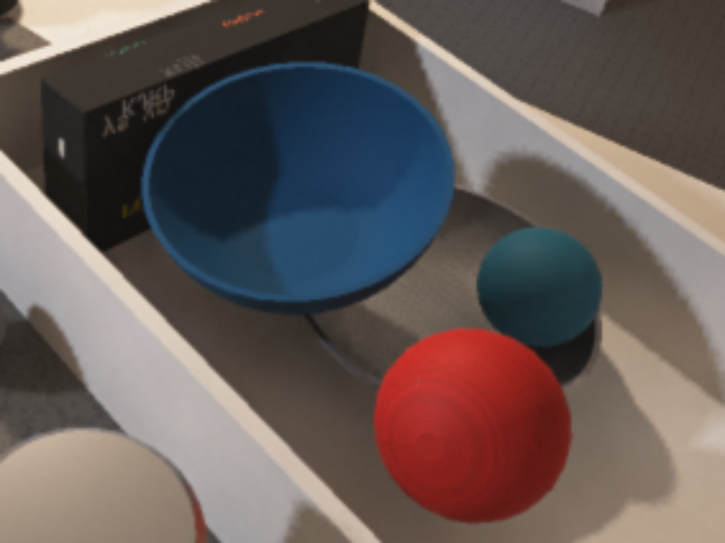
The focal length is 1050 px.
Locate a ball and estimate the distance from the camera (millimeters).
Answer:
(539, 288), 491 millimeters

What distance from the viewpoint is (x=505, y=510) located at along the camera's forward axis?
403mm

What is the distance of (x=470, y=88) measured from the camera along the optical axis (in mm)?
577

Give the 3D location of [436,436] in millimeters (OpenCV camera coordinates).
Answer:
(26, 60, 393)

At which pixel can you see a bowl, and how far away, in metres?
[298, 188], 0.516 metres

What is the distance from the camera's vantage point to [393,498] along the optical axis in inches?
18.37

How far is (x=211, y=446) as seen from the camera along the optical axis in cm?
40.5

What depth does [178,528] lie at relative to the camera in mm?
312

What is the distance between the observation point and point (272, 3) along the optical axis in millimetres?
551

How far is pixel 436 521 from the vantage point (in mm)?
465

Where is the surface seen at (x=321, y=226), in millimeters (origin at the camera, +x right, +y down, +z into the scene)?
(-20, -21, 502)

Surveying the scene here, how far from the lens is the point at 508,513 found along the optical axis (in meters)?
0.41
